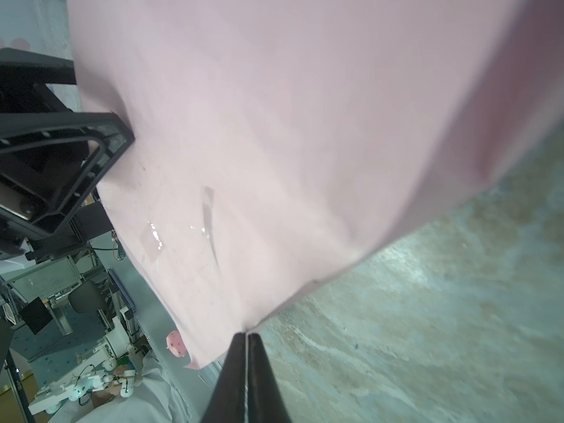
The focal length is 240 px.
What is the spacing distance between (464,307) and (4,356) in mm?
1010

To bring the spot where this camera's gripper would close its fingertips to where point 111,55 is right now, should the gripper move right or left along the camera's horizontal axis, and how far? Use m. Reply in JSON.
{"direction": "left", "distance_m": 0.052}

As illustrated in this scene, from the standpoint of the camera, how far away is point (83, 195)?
0.116 metres

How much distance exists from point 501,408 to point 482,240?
0.082m

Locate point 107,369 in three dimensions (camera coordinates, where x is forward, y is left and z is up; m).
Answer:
(0.856, 0.701, -0.595)

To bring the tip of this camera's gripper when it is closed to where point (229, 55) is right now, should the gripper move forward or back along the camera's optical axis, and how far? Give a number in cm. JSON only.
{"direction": "back", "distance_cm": 4.9}

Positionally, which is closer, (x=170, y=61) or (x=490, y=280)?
(x=170, y=61)

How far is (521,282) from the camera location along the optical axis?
0.349ft

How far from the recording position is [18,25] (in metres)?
0.380

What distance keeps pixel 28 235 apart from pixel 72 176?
0.045m

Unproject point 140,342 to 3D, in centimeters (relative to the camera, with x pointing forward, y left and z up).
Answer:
(91.4, 59.4, -51.4)

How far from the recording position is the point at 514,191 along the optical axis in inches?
3.82

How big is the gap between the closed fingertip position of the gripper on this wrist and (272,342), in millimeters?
166

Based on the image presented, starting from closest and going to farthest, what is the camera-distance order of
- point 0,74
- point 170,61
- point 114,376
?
point 170,61
point 0,74
point 114,376

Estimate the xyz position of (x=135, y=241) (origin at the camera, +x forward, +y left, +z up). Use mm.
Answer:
(147, 99, -19)

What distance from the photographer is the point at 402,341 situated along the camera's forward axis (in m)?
0.149

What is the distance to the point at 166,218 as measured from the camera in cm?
11.8

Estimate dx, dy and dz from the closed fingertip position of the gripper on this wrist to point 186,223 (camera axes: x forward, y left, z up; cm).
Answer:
(1.7, 3.1, 4.5)

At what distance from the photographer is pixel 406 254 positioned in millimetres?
128

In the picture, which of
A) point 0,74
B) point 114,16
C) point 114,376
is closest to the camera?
point 114,16

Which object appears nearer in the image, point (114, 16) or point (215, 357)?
point (114, 16)

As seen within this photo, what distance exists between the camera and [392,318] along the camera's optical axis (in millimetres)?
146

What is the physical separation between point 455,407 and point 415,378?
1.9 centimetres

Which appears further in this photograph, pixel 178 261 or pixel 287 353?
pixel 287 353

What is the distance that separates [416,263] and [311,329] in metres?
0.104

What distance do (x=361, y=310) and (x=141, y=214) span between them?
0.146 meters

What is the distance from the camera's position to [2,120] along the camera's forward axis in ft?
0.274
